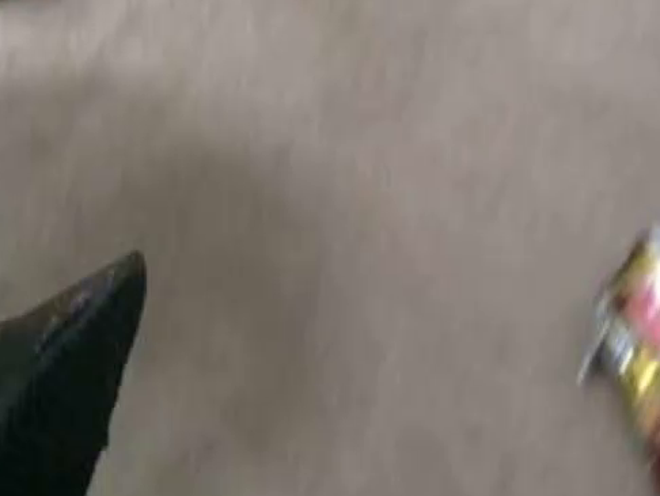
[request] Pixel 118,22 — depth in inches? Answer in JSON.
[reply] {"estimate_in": 21.7}
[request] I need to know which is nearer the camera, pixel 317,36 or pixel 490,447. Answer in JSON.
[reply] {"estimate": "pixel 490,447"}
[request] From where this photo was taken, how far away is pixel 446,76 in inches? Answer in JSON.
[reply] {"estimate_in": 19.4}
